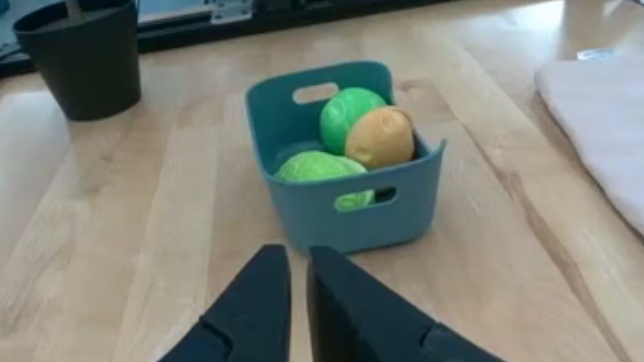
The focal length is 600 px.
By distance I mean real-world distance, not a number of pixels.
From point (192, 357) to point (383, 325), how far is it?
24mm

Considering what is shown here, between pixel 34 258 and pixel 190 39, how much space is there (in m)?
0.417

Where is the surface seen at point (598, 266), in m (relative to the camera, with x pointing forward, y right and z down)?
(0.327, 0.140, 0.044)

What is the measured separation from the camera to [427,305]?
12.44 inches

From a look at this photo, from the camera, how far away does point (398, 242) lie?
34.7 cm

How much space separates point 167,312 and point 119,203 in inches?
5.42

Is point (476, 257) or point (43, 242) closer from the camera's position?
point (476, 257)

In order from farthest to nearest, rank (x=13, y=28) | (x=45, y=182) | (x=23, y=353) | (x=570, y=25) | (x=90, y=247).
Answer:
1. (x=570, y=25)
2. (x=13, y=28)
3. (x=45, y=182)
4. (x=90, y=247)
5. (x=23, y=353)

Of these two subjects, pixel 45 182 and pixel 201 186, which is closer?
pixel 201 186

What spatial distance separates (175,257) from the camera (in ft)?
1.224

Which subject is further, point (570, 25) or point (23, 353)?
point (570, 25)

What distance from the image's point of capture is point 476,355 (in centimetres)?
7.0

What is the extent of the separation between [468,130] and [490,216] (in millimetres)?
109

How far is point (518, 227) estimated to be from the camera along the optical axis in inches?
14.20

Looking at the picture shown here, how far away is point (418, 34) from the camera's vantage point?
0.657 m

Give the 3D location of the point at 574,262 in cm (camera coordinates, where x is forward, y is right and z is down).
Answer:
(33.2, 13.0, 4.2)

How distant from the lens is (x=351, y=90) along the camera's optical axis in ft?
1.407

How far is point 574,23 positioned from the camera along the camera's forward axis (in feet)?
2.064

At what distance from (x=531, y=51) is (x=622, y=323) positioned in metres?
0.344

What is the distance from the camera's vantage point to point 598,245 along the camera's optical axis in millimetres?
341

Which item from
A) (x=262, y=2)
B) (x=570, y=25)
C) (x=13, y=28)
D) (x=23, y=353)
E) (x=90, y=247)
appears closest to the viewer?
(x=23, y=353)

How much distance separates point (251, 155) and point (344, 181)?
175 mm

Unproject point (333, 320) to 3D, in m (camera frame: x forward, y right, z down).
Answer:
(0.086, 0.001, 0.020)
